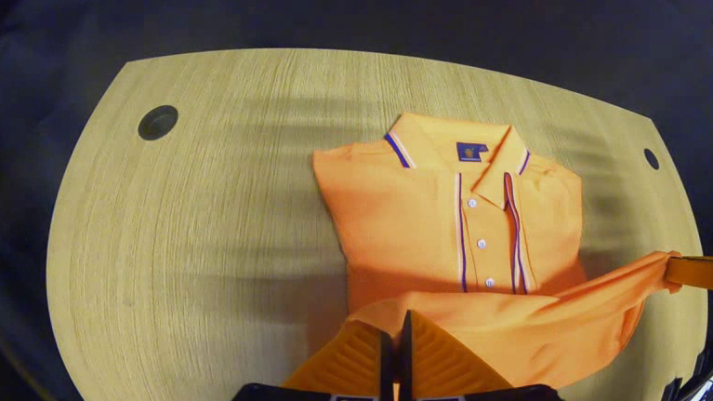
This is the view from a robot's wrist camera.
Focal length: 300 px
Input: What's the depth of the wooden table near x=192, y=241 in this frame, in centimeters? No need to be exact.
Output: 26
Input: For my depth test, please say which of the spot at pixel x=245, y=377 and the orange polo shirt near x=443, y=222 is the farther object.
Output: orange polo shirt near x=443, y=222
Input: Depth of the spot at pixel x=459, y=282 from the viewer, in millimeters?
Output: 265
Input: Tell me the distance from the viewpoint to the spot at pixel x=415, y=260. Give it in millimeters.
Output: 272
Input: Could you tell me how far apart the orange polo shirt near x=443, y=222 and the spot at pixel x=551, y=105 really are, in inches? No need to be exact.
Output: 13
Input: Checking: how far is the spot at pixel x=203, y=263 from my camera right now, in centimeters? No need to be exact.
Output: 26
